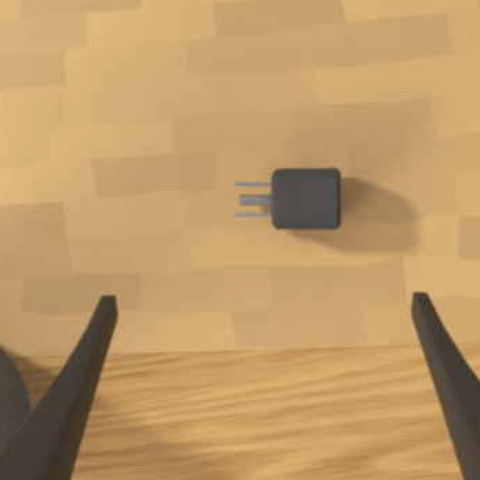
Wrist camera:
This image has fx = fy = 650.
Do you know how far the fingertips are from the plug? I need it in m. 0.088
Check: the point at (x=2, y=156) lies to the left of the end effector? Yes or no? yes
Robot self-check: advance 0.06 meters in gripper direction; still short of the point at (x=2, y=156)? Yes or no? yes
